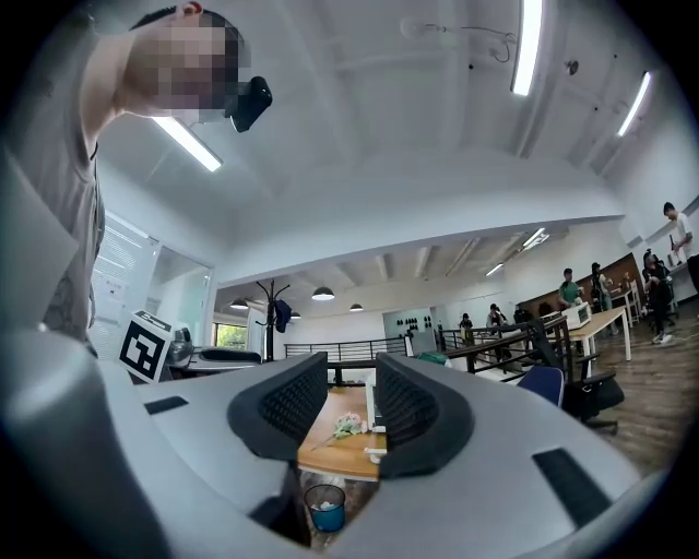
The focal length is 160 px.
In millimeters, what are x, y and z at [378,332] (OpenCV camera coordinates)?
(1152, 2333, 6485)

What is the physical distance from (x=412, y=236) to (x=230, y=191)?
3007 millimetres

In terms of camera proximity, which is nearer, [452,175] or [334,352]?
[452,175]

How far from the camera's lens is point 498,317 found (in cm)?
344.9

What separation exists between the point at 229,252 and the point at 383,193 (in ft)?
8.93

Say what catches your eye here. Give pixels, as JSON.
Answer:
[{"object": "blue bin", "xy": [324, 509]}]

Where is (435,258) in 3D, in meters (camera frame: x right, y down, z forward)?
(2.826, -0.575, 5.119)

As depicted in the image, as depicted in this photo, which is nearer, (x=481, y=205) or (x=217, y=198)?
(x=481, y=205)

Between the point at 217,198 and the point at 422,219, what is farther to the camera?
the point at 217,198

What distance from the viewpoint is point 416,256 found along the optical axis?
16.969 ft

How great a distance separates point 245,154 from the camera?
1.85 meters

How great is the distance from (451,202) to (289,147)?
231.7 cm

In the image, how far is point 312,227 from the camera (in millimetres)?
2136

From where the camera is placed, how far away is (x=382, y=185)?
203.2 centimetres

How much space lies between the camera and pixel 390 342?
648.3 centimetres

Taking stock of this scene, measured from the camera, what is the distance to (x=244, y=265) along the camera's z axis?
2.31 metres

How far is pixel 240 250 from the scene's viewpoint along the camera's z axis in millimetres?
2469

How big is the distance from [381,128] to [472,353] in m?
2.88
